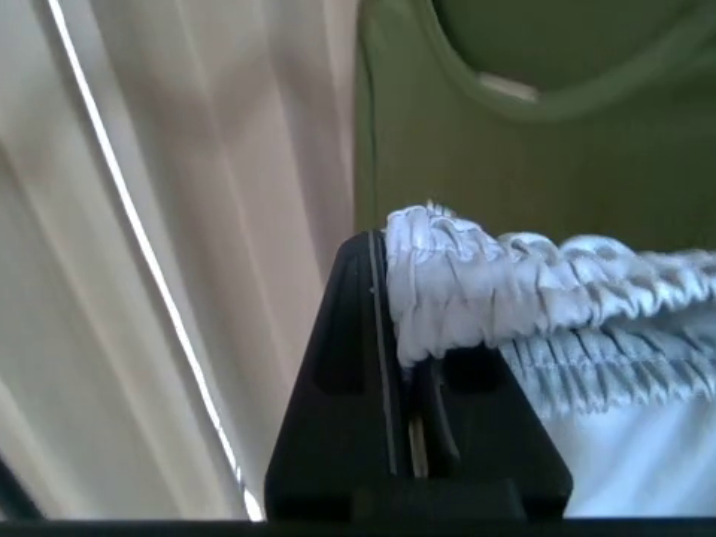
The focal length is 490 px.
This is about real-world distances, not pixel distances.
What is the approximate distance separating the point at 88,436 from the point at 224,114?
1.733ft

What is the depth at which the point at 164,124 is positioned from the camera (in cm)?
53.6

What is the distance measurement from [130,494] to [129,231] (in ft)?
1.614

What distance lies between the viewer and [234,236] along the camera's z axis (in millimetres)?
636

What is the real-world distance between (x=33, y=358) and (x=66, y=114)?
0.333 metres

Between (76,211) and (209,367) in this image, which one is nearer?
(76,211)

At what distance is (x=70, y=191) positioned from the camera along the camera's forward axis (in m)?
0.547

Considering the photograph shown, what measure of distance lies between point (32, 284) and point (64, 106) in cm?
23.2

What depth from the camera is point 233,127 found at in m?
0.560

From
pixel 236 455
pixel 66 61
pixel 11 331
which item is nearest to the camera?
pixel 66 61

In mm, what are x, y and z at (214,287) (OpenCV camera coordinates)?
(-197, 25, 664)

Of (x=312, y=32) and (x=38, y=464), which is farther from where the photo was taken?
(x=38, y=464)

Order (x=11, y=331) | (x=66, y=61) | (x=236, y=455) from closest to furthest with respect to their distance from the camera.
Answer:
(x=66, y=61), (x=11, y=331), (x=236, y=455)

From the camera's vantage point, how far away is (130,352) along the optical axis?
0.684 metres

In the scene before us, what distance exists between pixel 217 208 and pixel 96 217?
13.9 cm

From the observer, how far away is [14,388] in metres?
0.633

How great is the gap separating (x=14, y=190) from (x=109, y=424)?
1.253ft

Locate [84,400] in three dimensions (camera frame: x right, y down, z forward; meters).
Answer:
(-0.397, 0.191, 0.696)

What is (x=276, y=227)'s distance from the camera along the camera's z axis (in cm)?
64.2

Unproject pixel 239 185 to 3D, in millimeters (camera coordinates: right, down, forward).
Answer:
(-147, -103, 601)

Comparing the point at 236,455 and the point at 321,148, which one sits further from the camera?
the point at 236,455

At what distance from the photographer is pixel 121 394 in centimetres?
72.2

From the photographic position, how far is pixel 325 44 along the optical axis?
536mm
